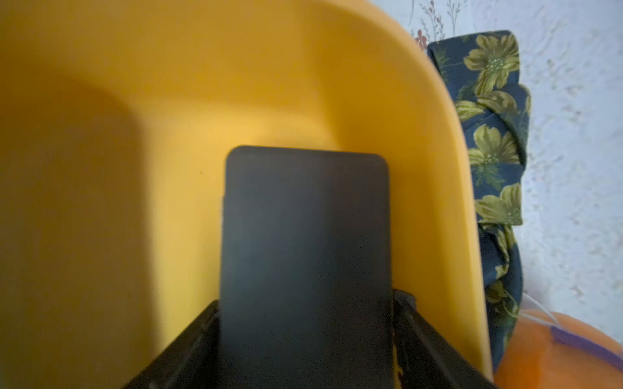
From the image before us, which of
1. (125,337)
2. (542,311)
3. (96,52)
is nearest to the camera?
(96,52)

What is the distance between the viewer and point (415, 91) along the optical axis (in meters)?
0.09

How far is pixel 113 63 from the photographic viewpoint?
0.07 metres

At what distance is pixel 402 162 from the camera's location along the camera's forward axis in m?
0.10

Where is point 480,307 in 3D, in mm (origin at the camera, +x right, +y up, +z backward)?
(65, -41, -83)

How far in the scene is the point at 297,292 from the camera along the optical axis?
0.08m

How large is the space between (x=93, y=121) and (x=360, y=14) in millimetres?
98

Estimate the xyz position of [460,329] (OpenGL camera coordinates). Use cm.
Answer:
(6.0, -5.2, -8.6)

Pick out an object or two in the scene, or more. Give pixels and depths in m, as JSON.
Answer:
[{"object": "yellow tub", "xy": [135, 135], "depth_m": 0.086}, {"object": "black pencil case", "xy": [305, 218], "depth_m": 0.081}, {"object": "folded floral cloth", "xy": [492, 135], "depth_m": 0.139}, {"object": "orange plush", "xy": [555, 357], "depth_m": 0.117}]

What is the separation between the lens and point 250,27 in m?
0.06

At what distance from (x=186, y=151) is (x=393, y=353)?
11.3 cm

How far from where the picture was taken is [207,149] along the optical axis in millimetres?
97

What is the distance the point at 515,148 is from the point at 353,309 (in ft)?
0.48

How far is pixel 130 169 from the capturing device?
0.09m

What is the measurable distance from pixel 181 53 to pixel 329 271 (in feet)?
0.28

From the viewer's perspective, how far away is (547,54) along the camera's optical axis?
208mm

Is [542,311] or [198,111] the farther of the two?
[542,311]
